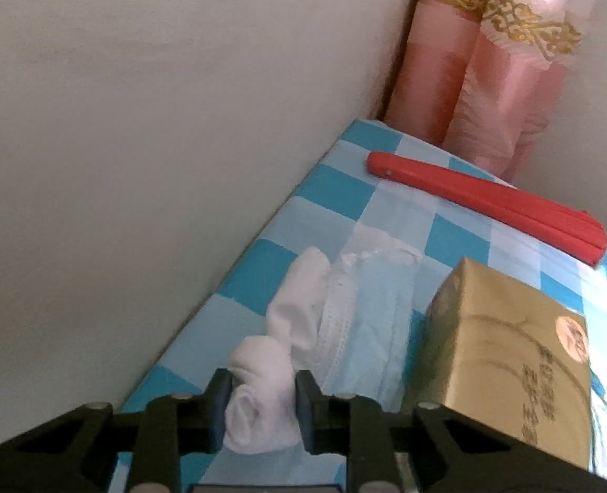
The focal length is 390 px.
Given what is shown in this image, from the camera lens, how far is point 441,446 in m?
0.071

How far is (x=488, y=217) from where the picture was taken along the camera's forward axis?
1.131 feet

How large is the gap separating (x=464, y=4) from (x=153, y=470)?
55.7 centimetres

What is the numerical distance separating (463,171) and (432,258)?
0.153 meters

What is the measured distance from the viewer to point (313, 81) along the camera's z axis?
9.72 inches

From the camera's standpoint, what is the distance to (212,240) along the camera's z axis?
205mm

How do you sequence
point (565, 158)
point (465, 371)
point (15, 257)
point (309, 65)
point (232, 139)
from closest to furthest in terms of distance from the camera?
point (15, 257)
point (465, 371)
point (232, 139)
point (309, 65)
point (565, 158)

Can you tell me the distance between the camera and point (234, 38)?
0.455 feet

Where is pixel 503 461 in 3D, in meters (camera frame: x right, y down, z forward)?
(0.041, 0.041, 0.061)

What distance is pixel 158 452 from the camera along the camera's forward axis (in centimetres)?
6.6

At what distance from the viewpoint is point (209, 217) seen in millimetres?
191

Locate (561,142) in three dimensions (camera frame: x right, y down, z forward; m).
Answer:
(0.728, -0.308, 0.891)

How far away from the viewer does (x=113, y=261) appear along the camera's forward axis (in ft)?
0.422

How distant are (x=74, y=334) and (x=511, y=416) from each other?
178mm

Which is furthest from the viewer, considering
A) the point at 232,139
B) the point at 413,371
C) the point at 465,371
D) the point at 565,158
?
the point at 565,158

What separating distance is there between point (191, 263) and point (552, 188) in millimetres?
1137

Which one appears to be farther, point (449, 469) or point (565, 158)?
point (565, 158)

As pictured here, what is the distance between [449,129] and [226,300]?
0.426 metres

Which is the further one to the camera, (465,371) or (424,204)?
(424,204)

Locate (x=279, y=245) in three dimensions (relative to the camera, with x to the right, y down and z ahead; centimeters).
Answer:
(-1.7, 0.0, 26.9)

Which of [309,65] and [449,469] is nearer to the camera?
[449,469]

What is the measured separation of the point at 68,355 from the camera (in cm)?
12.0

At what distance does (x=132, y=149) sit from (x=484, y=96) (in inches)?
17.48
